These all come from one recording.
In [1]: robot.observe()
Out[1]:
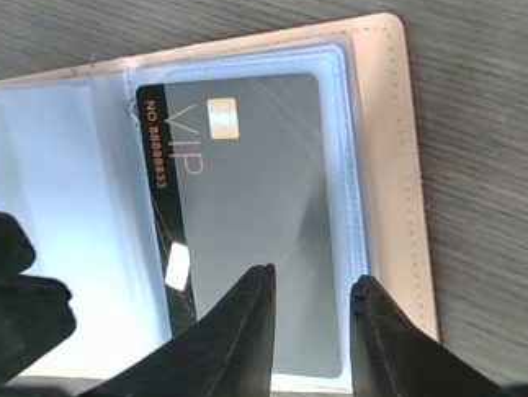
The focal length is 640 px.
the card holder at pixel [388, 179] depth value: 16.6 cm
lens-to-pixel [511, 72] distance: 14.8 cm
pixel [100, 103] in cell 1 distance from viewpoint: 19.4 cm
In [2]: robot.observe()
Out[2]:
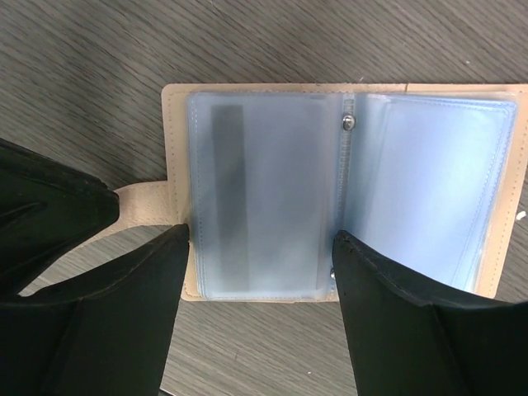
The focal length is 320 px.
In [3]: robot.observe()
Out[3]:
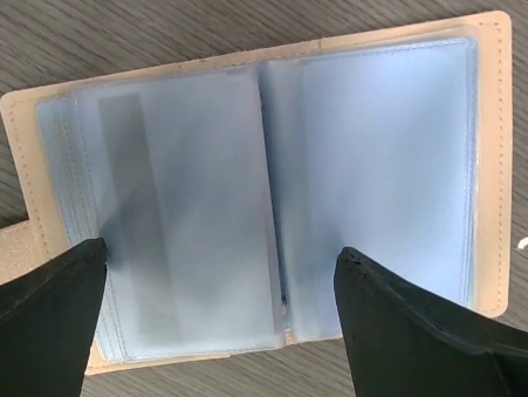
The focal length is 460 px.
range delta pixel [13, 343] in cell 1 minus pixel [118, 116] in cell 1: -5.5 cm
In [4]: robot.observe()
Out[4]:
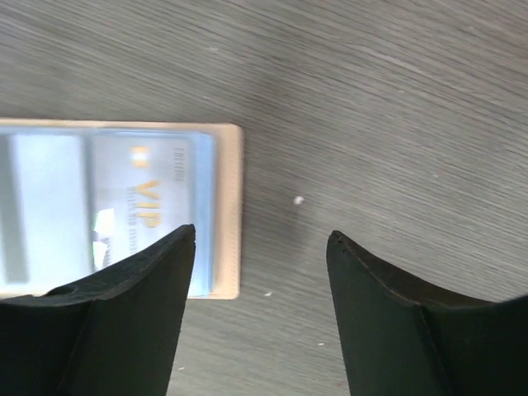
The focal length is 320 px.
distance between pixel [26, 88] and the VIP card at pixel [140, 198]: 8.7 cm
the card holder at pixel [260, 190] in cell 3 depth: 14.4 cm
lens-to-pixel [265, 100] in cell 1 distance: 17.2 cm
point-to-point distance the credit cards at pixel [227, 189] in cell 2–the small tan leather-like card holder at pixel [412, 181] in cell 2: 8.0 cm
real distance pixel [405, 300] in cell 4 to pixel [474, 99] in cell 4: 16.1 cm
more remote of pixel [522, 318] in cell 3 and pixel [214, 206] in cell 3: pixel [522, 318] in cell 3
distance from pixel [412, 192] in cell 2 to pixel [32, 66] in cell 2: 17.1 cm
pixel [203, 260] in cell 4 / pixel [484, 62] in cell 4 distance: 19.3 cm
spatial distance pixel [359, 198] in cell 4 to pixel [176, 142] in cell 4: 10.9 cm
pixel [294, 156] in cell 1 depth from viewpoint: 17.2 cm
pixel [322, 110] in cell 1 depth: 16.6 cm
